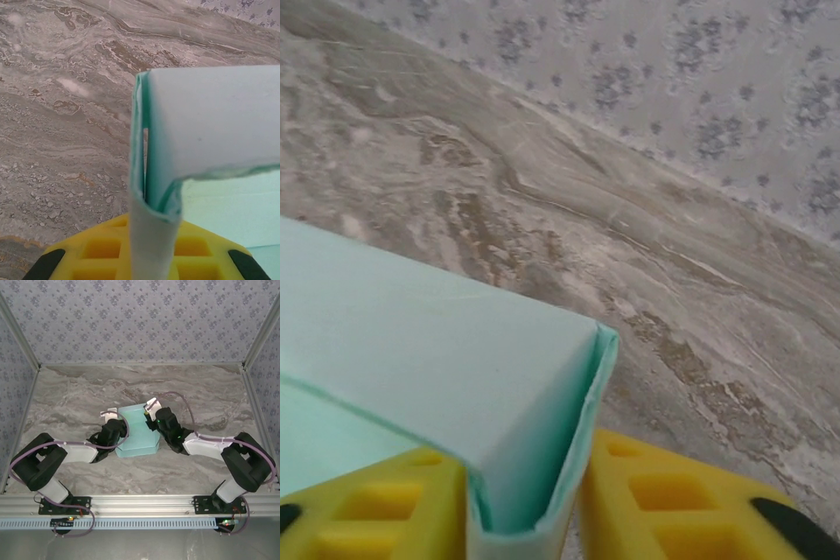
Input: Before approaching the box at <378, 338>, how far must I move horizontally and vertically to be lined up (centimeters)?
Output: left by 2.7 cm and up by 2.6 cm
